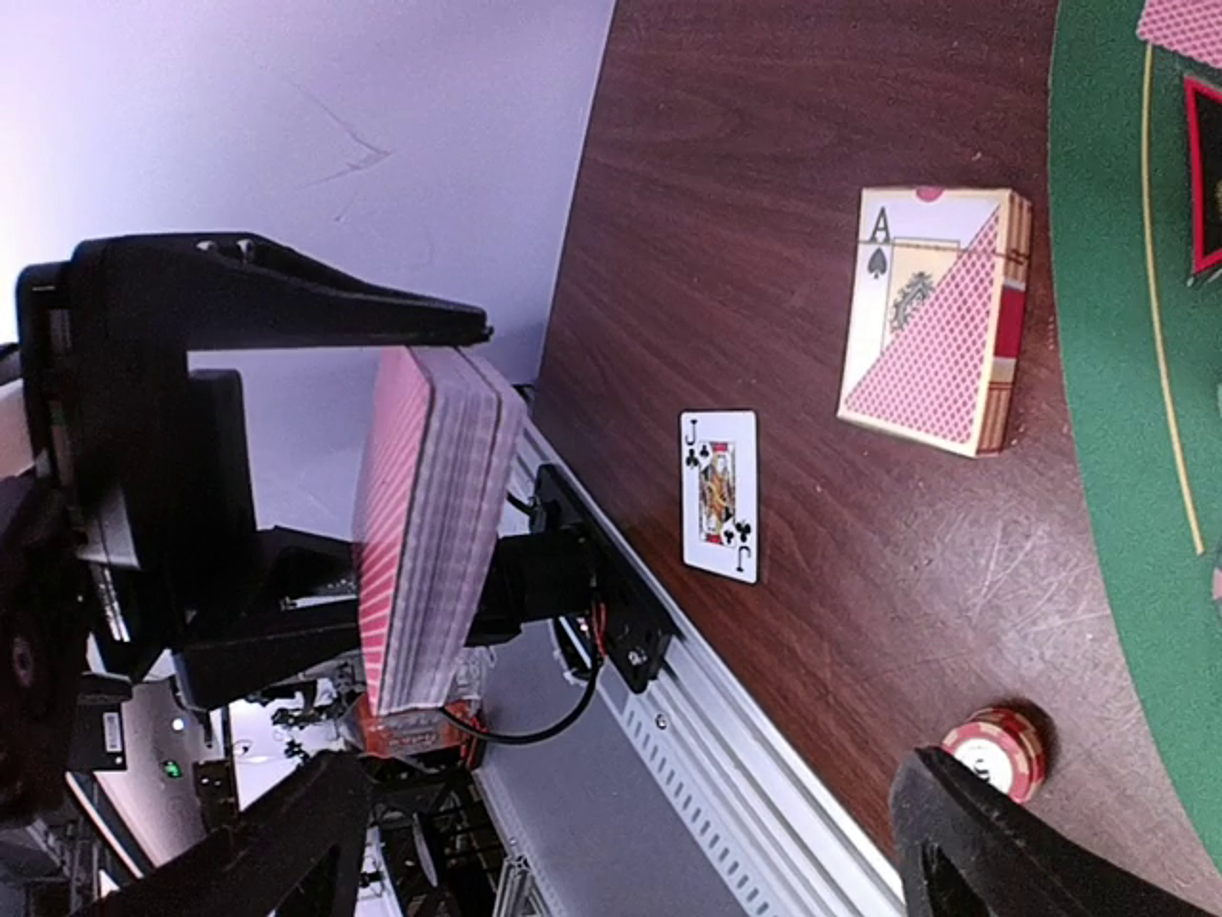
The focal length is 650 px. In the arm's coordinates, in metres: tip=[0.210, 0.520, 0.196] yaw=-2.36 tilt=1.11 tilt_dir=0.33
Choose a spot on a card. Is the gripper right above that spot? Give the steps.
Card: pixel (718, 453)
Where the gripper would land: (1083, 605)
Gap right in the picture ~ -0.198 m
Gap up in the picture ~ 0.052 m
Picture right, in the arm's axes = (cos(yaw), sin(yaw)) = (cos(-2.36), sin(-2.36)) = (-0.710, -0.704)
Picture up, in the arm's axes = (-sin(yaw), cos(yaw)) = (0.704, -0.710)
Move = gap right * picture right + gap up * picture up = -0.198 * (-0.710, -0.704) + 0.052 * (0.704, -0.710) = (0.177, 0.102) m
New position = tip + move = (0.210, 0.520) + (0.177, 0.102) = (0.387, 0.622) m
Length of the move = sqrt(0.177**2 + 0.102**2) = 0.204 m
Lined up (within 0.02 m)? 0.204 >= 0.02, so no
